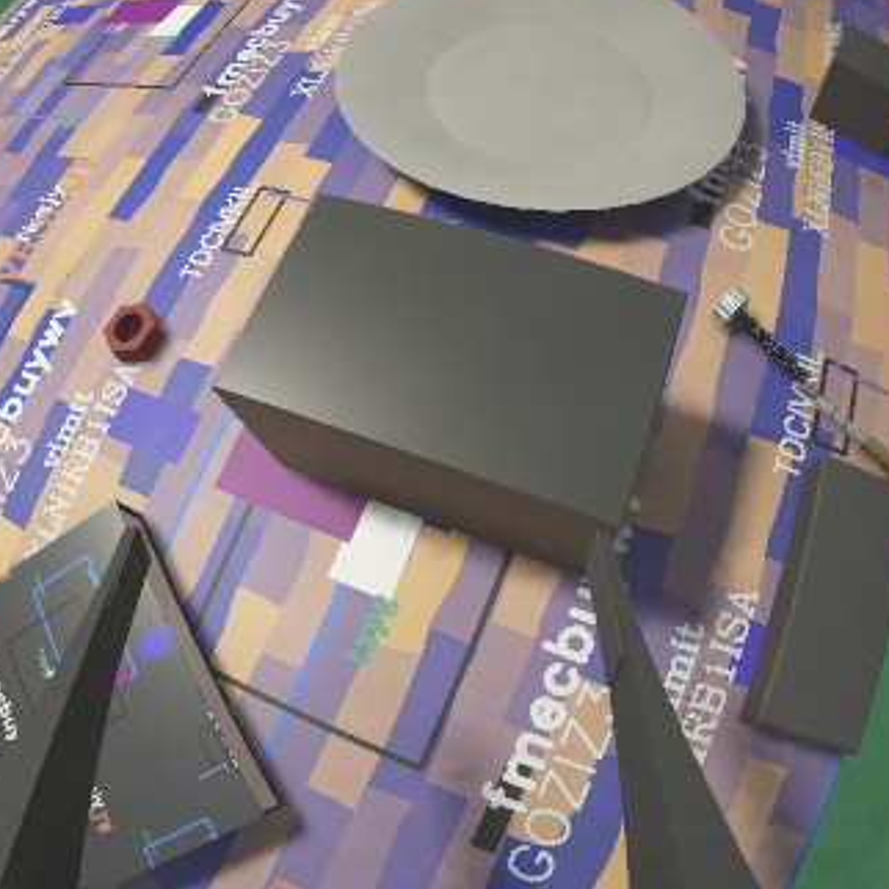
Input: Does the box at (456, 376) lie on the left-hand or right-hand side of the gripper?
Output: Right, as far as I can tell.
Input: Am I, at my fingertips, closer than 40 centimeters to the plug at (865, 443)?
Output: yes
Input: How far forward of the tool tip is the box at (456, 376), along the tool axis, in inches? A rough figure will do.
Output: 3 inches more.
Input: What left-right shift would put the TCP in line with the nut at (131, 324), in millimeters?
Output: Close to 130 millimeters to the left.
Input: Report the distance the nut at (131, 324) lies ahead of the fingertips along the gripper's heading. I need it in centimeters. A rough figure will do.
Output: Estimated 19 centimeters.
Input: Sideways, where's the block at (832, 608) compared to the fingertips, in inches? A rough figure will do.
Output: 7 inches to the right or so.
